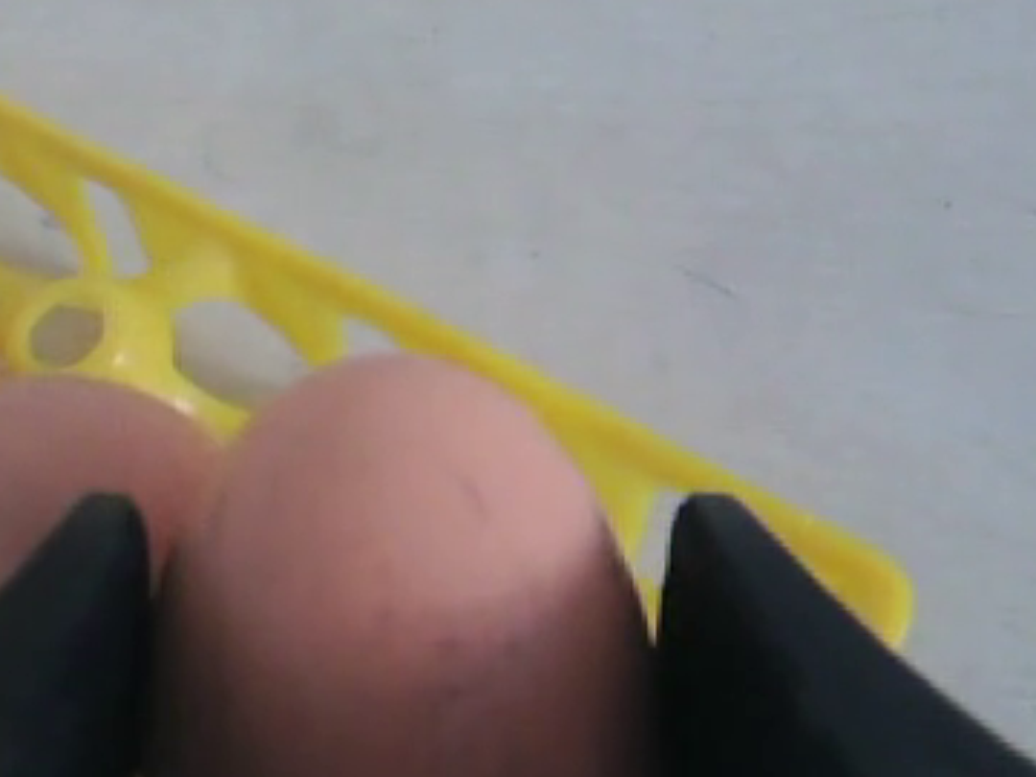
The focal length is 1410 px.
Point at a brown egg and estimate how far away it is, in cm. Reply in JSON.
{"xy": [401, 769], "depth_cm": 9.9}
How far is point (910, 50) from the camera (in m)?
0.232
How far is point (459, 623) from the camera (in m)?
0.102
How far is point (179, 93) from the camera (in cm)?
25.1
